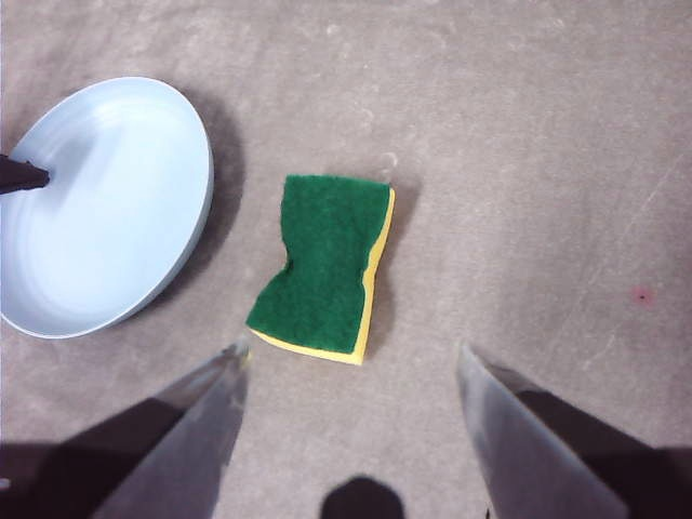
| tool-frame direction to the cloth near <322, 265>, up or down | down |
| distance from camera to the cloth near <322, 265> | 27.6 cm |
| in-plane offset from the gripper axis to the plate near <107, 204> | left by 18.8 cm, down by 2.5 cm |
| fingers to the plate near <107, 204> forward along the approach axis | 24.8 cm |
